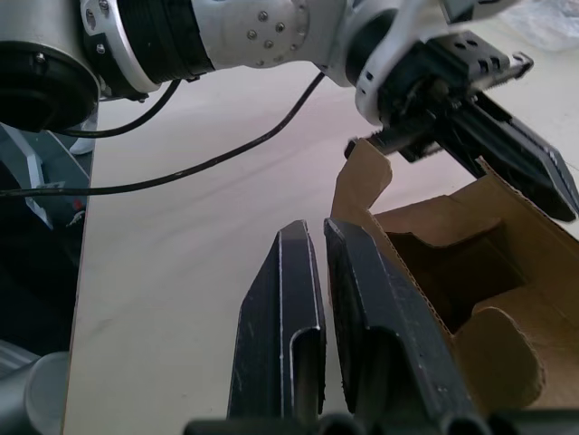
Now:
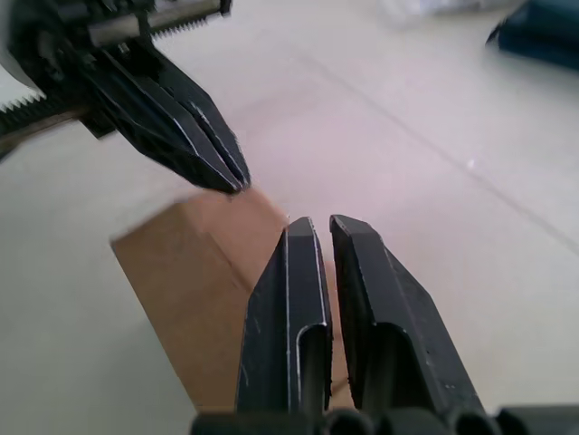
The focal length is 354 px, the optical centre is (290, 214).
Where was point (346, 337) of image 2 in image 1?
on the gripper
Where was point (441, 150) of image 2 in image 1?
out of view
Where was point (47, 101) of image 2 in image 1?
moved
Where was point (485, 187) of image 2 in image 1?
out of view
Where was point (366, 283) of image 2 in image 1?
on the gripper
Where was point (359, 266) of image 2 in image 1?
on the gripper
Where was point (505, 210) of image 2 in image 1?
out of view
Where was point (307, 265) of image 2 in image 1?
on the gripper
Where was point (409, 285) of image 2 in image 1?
on the gripper
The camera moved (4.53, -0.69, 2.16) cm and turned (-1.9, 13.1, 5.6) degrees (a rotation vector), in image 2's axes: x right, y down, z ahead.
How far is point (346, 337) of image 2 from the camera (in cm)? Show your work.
Match in image 1: it moves with the camera, so can't triangulate
Depth by eye ≈ 7.2 cm
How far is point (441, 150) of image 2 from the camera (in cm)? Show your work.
Match in image 1: out of view, so can't triangulate
Depth by eye ≈ 30.3 cm
